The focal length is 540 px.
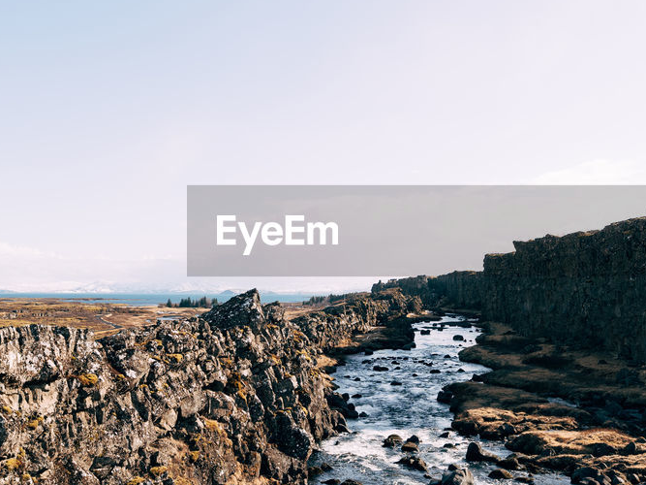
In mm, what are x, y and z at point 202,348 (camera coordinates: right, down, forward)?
(-10905, 10039, 51794)

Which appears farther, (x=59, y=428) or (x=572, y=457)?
(x=572, y=457)

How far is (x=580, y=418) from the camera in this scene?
6874 cm

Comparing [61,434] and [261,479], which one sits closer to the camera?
[61,434]

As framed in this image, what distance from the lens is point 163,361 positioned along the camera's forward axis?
44688 millimetres

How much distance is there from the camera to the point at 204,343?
53.0m

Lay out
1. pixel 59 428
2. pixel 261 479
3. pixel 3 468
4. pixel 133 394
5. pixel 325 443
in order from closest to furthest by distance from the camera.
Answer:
pixel 3 468, pixel 59 428, pixel 133 394, pixel 261 479, pixel 325 443

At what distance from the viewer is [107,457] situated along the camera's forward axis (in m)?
34.0

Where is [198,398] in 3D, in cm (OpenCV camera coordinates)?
(-1011, 1307, 4625)

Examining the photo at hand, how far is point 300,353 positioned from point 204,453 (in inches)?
1287

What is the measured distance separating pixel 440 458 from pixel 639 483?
65.7ft

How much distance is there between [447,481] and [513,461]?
10.2 m

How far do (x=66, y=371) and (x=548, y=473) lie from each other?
1827 inches

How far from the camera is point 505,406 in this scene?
76964 mm

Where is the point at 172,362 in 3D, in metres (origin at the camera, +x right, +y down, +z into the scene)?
(-12.10, 9.99, 46.01)

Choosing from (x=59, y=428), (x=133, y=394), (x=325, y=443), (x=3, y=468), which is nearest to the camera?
(x=3, y=468)

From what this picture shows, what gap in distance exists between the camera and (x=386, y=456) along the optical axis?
6028 cm

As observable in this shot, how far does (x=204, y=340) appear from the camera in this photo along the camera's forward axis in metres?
53.7

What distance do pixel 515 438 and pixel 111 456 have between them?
1847 inches

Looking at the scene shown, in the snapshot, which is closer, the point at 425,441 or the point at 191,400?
the point at 191,400

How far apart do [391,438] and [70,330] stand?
42.0m

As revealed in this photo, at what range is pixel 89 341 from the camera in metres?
37.7

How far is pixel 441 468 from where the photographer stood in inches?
2209
